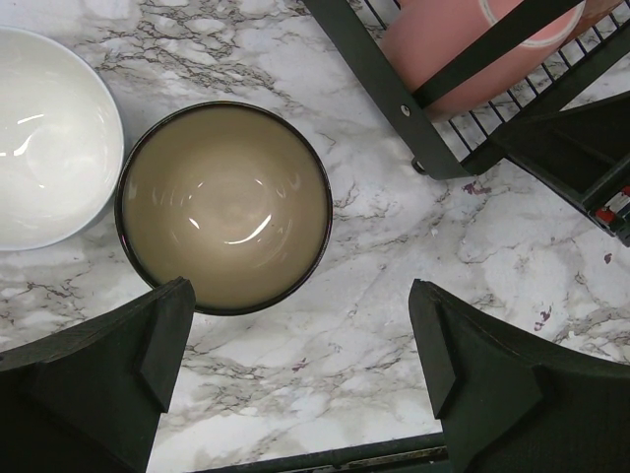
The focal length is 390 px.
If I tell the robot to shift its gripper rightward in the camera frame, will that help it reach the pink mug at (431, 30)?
yes
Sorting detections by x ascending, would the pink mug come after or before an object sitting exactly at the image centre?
after
